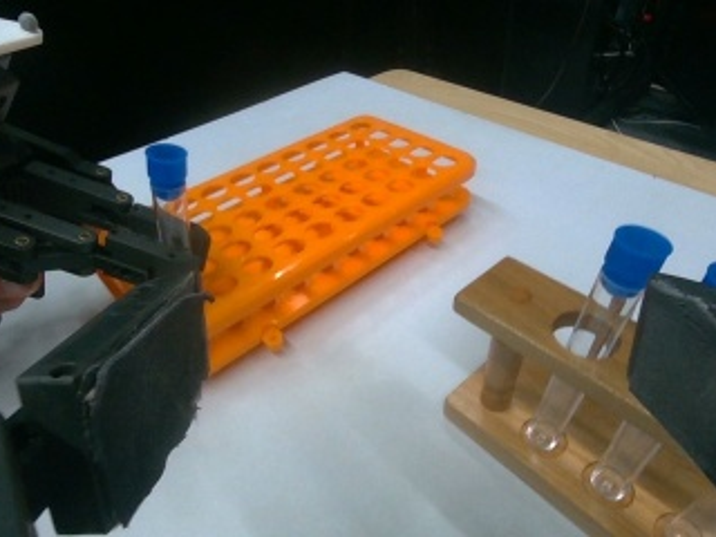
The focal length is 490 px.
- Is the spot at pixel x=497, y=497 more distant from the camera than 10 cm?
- yes
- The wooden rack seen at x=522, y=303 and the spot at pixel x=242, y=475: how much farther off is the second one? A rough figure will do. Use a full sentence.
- The distance from the camera to the spot at pixel x=242, y=475 exceeds that to the wooden rack seen at x=522, y=303 by 5 cm.
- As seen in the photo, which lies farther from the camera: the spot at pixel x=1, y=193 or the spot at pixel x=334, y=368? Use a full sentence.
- Between the spot at pixel x=334, y=368 and the spot at pixel x=1, y=193, the one that lies farther from the camera is the spot at pixel x=334, y=368.
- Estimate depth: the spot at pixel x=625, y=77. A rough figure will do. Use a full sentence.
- In this image, the depth of the spot at pixel x=625, y=77 is roughly 173 cm.
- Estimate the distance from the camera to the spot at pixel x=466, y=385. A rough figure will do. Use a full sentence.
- As far as I can tell, the spot at pixel x=466, y=385 is 24 cm from the camera.
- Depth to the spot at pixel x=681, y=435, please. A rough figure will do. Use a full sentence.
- The camera sees the spot at pixel x=681, y=435 at a depth of 8 cm.
